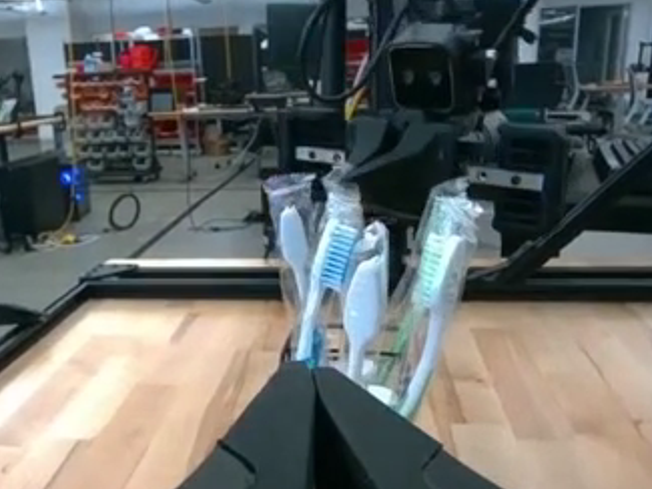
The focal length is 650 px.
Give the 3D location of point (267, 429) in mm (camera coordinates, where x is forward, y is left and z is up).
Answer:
(78, 7, -23)

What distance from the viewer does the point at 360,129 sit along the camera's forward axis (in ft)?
1.366

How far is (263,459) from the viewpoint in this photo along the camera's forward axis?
0.229ft

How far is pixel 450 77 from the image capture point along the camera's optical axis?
41.5 centimetres

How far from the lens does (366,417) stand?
84mm

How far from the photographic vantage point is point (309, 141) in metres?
0.467

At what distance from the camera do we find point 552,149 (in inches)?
15.24

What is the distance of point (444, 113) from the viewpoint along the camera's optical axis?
425 millimetres

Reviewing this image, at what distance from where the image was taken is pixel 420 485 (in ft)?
0.218

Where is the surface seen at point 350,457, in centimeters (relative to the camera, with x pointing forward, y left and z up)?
(7.6, -0.3, -2.5)

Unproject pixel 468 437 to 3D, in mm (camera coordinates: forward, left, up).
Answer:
(459, -98, -135)

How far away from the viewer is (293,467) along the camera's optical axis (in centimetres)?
6.9
